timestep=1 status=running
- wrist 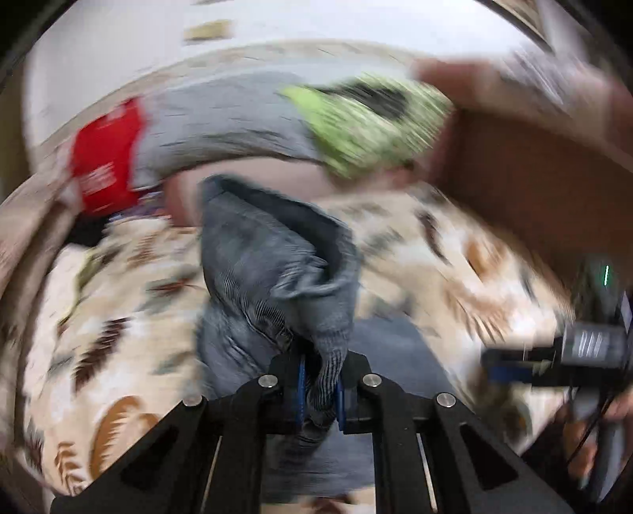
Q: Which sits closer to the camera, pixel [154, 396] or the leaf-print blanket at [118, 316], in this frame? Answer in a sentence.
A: The closer one is pixel [154, 396].
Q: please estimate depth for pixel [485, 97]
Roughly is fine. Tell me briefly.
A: Looks like 0.45 m.
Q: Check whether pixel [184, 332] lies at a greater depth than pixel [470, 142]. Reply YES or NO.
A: NO
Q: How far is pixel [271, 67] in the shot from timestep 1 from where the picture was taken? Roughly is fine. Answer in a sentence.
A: It's 0.60 m away.
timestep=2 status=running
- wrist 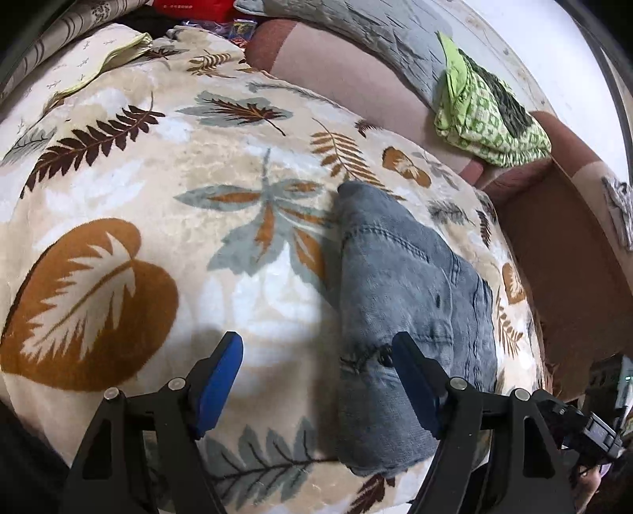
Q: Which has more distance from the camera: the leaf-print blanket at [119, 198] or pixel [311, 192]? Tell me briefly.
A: Probably pixel [311, 192].
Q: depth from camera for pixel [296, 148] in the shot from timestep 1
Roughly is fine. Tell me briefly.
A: Somewhere near 0.61 m.
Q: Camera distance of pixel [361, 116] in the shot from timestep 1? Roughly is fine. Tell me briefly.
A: Maybe 0.55 m.
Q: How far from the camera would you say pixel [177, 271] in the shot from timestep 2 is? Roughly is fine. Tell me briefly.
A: 0.14 m, roughly.
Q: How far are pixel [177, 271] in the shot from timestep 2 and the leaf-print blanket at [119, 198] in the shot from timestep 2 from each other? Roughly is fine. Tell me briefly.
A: Roughly 0.09 m in a straight line.
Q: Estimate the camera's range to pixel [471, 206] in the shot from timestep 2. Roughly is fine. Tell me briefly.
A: 0.51 m.
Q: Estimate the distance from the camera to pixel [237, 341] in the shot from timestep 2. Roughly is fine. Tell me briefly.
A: Roughly 0.11 m from the viewpoint.
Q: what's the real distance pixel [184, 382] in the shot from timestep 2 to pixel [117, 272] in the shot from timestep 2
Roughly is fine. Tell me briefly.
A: Around 0.10 m, point to point.
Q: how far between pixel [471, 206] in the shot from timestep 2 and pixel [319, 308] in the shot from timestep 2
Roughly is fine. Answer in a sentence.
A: That's roughly 0.55 m.
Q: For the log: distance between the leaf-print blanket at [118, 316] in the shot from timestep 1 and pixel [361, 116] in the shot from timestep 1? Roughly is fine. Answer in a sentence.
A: It's about 0.73 m.
